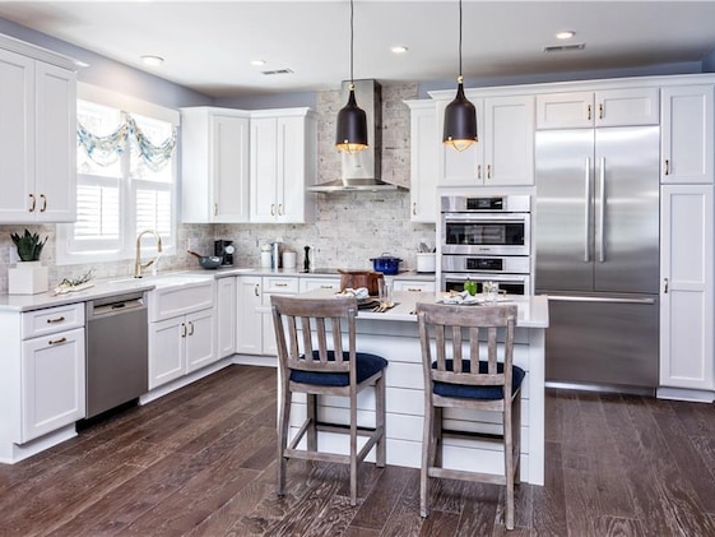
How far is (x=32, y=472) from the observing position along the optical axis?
3.27m

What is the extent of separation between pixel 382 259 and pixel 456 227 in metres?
0.77

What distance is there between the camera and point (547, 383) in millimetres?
5054

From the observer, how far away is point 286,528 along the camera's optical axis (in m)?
2.68

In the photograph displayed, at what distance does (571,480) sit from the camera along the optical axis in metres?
3.21

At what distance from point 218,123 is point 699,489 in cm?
480

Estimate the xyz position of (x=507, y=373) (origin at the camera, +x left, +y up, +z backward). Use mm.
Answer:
(-663, -461, -2680)

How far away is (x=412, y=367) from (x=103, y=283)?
8.41 ft

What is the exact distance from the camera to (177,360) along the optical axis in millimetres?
4885

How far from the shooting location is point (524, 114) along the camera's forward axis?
16.2 feet

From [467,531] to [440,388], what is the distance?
2.05 ft

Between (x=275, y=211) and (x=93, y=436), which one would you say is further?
(x=275, y=211)

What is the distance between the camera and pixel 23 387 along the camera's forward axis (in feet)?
11.1

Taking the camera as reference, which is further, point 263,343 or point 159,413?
point 263,343

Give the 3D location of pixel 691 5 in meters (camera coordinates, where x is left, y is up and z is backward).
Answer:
(-2.06, 1.62, -3.76)

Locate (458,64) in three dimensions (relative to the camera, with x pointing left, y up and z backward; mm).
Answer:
(-838, 1697, -5055)

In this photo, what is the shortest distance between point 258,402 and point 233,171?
2.42 metres

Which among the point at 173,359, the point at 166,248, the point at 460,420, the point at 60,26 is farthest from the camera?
the point at 166,248

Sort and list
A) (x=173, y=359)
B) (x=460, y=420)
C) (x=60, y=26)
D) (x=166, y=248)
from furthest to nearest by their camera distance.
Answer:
1. (x=166, y=248)
2. (x=173, y=359)
3. (x=60, y=26)
4. (x=460, y=420)

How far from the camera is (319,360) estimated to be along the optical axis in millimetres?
3016

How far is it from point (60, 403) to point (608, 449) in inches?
131

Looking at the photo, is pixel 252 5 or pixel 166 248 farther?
pixel 166 248

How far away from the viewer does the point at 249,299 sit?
5791 millimetres
